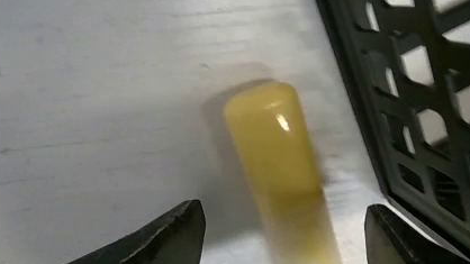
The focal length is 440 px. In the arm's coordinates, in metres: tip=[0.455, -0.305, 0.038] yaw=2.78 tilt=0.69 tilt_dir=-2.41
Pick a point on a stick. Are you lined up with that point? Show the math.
Stick: at (276, 158)
Going straight down, the gripper lands at: (282, 212)
Gap right in the picture: about -0.004 m
Gap up in the picture: about 0.021 m
Picture right, in the arm's axes = (cos(yaw), sin(yaw)) = (cos(2.78), sin(2.78)) = (-0.935, 0.354)
Picture up, in the arm's axes = (-sin(yaw), cos(yaw)) = (-0.354, -0.935)
Move = gap right * picture right + gap up * picture up = -0.004 * (-0.935, 0.354) + 0.021 * (-0.354, -0.935) = (-0.004, -0.021) m
Target = tip + move = (0.455, -0.305) + (-0.004, -0.021) = (0.451, -0.326) m
Distance to move = sqrt((-0.004)^2 + (-0.021)^2) = 0.021 m
Lined up (within 0.02 m)? 0.021 >= 0.02, so no
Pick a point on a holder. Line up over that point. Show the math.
Holder: at (442, 80)
Going straight down, the gripper lands at: (282, 212)
Gap right in the picture: about 0.023 m
Gap up in the picture: about 0.048 m
Picture right, in the arm's axes = (cos(yaw), sin(yaw)) = (cos(2.78), sin(2.78)) = (-0.935, 0.354)
Picture up, in the arm's axes = (-sin(yaw), cos(yaw)) = (-0.354, -0.935)
Move = gap right * picture right + gap up * picture up = 0.023 * (-0.935, 0.354) + 0.048 * (-0.354, -0.935) = (-0.038, -0.037) m
Target = tip + move = (0.455, -0.305) + (-0.038, -0.037) = (0.417, -0.342) m
Distance to move = sqrt((-0.038)^2 + (-0.037)^2) = 0.053 m
Lined up before moving (within 0.02 m)? 0.053 >= 0.02, so no
